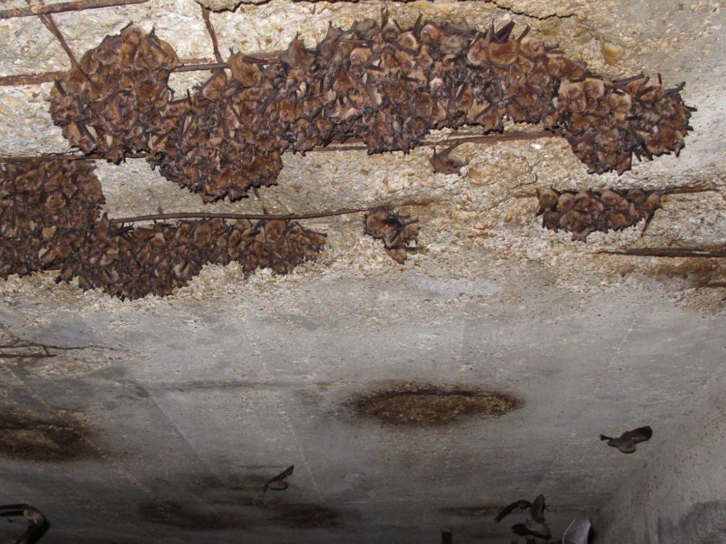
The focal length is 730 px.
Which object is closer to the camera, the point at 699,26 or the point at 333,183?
the point at 699,26

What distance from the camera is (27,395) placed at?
3.52m

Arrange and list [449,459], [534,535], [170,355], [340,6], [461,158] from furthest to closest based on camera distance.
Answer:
1. [534,535]
2. [449,459]
3. [170,355]
4. [461,158]
5. [340,6]

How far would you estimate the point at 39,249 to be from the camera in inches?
93.8

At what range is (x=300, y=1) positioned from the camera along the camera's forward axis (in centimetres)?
174

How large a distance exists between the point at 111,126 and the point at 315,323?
1354 mm

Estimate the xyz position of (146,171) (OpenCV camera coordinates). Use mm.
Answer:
(-690, -318, 2287)

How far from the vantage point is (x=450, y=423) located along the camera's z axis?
12.8 feet

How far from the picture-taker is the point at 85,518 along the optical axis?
5.55 meters

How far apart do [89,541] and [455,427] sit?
160 inches

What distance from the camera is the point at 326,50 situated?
1.79 m

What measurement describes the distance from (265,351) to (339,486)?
198 cm

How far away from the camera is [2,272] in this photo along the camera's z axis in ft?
8.14

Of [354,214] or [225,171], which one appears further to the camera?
[354,214]

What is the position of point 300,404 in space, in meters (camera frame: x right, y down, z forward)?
(-0.32, 0.67, 3.67)

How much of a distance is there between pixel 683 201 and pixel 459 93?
986mm

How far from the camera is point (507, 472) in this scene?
4650 millimetres

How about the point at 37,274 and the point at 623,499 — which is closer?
the point at 37,274

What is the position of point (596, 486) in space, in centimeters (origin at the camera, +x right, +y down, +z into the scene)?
(152, 141, 491)

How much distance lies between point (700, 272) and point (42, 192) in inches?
89.9

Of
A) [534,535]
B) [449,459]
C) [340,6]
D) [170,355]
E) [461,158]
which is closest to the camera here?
[340,6]

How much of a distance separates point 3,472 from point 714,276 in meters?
4.21

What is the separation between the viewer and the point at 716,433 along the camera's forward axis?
3.51 metres
